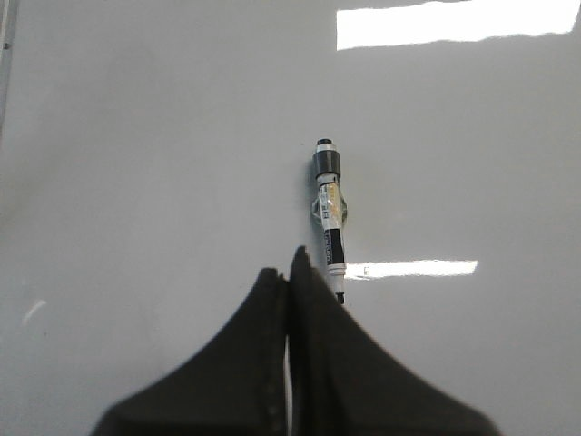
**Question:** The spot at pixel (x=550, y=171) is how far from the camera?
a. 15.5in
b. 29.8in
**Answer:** a

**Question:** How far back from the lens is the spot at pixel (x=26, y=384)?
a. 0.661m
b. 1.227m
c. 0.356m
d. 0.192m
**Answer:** c

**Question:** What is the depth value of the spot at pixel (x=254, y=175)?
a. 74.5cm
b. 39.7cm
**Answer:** b

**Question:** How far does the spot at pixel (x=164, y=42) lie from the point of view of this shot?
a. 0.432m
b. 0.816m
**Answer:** a

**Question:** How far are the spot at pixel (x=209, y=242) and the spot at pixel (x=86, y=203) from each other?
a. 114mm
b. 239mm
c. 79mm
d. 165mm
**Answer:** a

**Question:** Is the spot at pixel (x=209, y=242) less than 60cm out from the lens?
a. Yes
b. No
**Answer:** a

